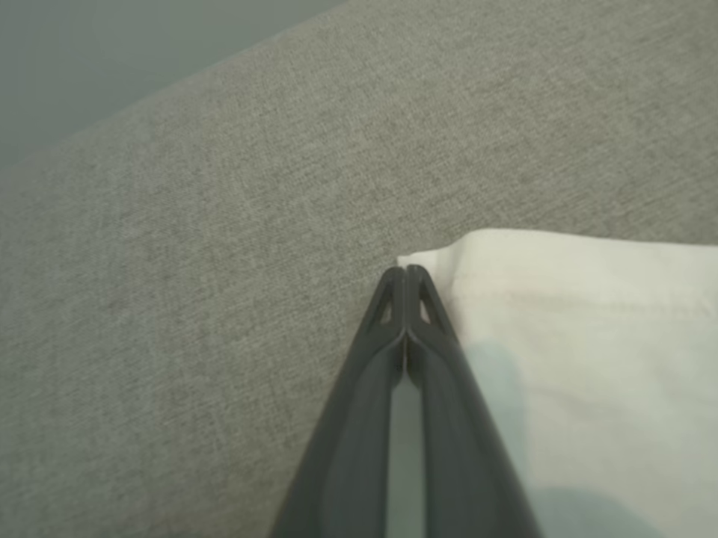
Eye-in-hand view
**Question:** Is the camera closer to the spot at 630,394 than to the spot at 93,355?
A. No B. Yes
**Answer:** B

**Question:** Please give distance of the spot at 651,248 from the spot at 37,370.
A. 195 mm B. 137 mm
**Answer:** A

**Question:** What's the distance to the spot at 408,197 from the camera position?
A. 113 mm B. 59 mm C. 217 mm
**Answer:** A

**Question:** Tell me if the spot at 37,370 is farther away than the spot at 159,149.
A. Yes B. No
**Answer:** B

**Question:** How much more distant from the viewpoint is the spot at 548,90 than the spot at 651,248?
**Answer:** 23 mm

